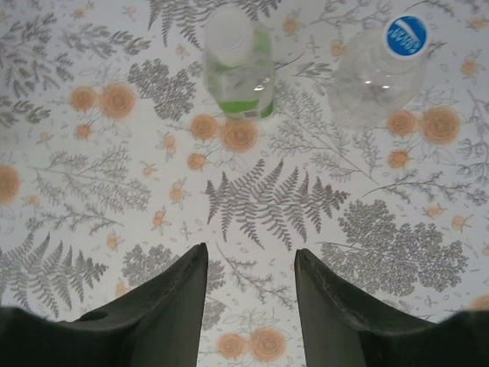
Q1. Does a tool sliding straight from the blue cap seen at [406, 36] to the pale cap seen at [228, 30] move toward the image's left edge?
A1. yes

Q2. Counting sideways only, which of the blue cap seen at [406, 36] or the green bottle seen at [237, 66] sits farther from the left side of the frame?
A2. the blue cap

